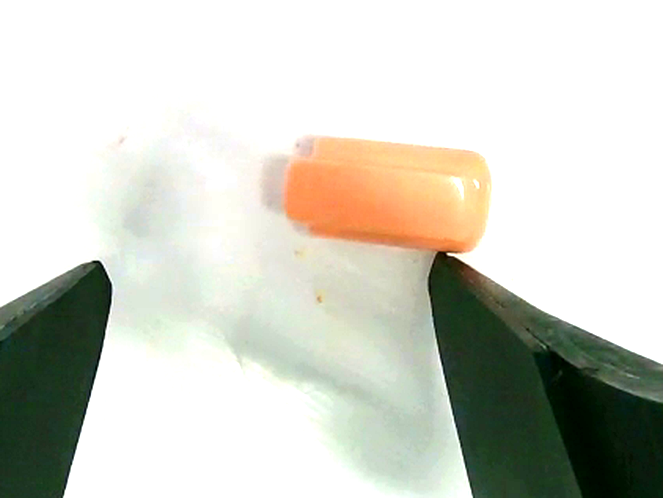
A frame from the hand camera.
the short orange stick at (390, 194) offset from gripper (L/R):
Right 26mm
